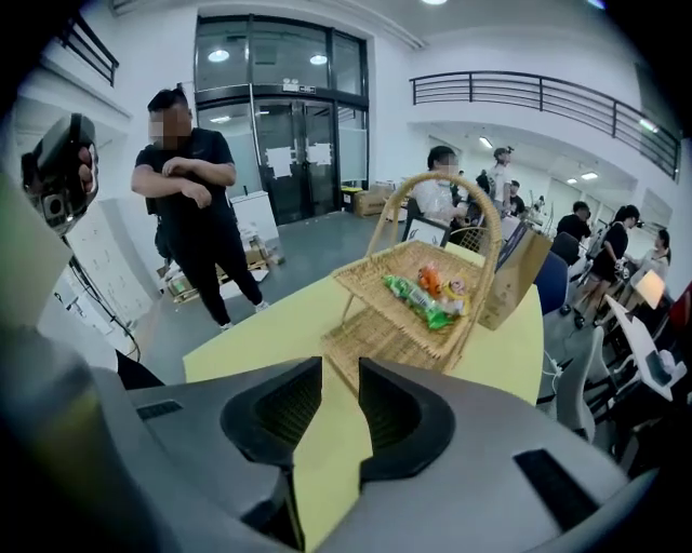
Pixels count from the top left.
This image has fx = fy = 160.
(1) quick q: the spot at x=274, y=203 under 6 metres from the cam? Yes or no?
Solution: Yes.
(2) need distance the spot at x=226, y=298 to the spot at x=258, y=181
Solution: 2.13 metres.
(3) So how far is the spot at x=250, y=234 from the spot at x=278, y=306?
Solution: 1.67 metres.
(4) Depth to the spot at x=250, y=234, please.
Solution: 1.74 metres.
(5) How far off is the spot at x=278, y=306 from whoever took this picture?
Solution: 0.46 metres.
